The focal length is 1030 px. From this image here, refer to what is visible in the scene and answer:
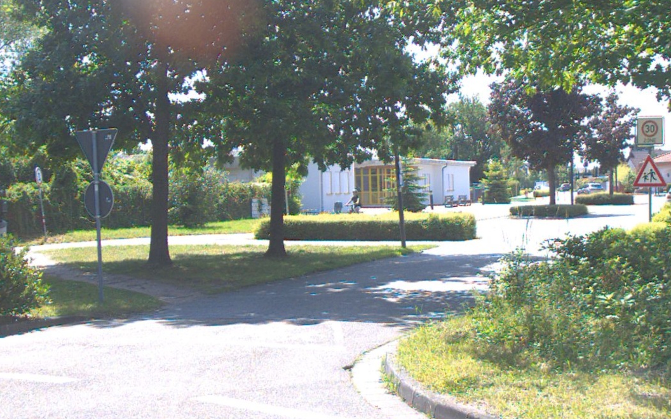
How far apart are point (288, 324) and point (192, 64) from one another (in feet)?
30.5

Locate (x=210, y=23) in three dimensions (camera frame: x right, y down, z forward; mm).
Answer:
(-2479, -3504, 20236)

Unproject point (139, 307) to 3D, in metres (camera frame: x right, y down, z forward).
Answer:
(-3.08, 1.47, 16.20)

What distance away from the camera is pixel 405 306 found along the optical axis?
15.4m

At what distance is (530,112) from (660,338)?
4420 cm

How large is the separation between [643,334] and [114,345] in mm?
5832

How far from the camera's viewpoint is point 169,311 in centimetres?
1599

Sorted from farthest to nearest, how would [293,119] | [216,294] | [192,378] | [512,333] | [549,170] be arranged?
[549,170]
[293,119]
[216,294]
[512,333]
[192,378]

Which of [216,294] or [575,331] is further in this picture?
[216,294]

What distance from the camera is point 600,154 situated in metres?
75.9

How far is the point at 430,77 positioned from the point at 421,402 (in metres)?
19.1

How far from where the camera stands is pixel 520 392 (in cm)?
781

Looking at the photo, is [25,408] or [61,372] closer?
[25,408]

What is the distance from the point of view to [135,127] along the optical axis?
21466 mm

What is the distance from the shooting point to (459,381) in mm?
8230

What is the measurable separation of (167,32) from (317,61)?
4795mm

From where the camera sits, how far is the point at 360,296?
1682 centimetres

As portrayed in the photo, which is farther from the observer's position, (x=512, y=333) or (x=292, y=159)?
(x=292, y=159)

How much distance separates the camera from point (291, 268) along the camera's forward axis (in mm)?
22289

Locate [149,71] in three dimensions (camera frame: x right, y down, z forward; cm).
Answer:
(-386, -274, 2138)

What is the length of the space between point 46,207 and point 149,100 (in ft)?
56.1

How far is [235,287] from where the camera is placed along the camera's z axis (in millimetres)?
19082

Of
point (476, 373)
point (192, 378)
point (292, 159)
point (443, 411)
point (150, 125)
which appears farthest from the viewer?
point (292, 159)
